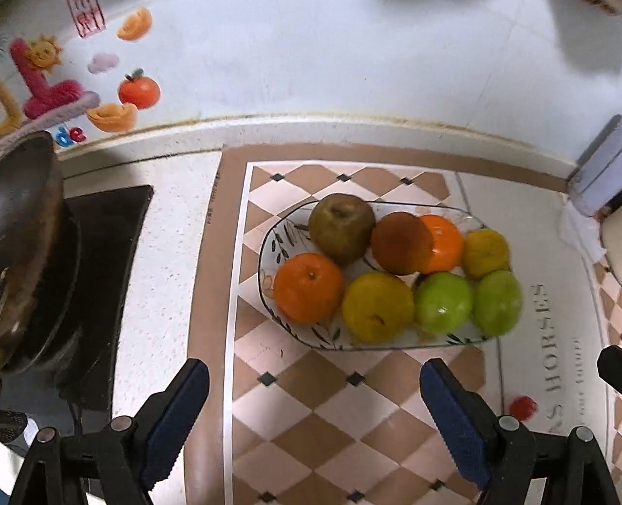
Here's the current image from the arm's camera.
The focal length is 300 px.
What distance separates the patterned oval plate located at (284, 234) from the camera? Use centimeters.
The camera is 31.0 centimeters from the patterned oval plate located at (284, 234).
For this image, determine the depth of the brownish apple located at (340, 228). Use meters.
About 0.265 meters.
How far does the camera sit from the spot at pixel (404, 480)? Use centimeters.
21.5 centimeters, roughly.
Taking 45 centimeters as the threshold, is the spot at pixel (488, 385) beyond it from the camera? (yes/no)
no
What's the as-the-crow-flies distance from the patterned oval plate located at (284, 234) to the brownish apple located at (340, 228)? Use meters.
~0.071 meters
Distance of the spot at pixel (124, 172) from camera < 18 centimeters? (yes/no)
no
